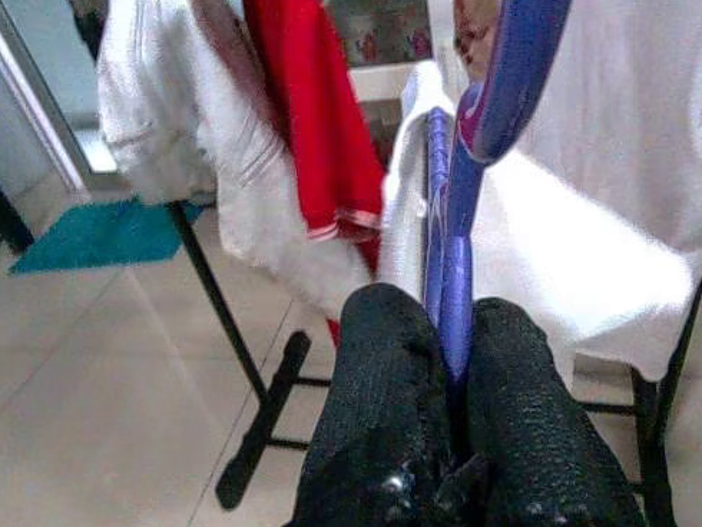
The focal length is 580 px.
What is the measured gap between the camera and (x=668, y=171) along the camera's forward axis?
1.651 feet

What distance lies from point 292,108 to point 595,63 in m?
0.309

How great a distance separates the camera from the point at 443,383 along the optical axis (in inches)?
2.75

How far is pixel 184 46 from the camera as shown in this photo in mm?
489

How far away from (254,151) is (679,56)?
1.199ft

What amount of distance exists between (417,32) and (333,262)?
2.217ft

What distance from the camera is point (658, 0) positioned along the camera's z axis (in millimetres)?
450

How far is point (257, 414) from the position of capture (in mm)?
1011

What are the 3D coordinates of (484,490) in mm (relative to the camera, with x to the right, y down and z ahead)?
(14, 24, 60)

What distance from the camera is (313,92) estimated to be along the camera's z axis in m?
0.435

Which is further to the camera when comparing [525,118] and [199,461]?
[199,461]

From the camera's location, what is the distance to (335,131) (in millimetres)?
457

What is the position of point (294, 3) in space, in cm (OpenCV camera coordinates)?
(-4.1, -19.2, 42.5)

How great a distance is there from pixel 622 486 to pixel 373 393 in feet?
0.094

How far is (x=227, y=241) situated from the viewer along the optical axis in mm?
578

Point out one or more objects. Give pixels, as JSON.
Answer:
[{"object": "purple hanger", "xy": [507, 66]}]

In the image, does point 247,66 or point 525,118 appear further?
point 247,66

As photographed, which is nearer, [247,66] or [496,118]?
[496,118]
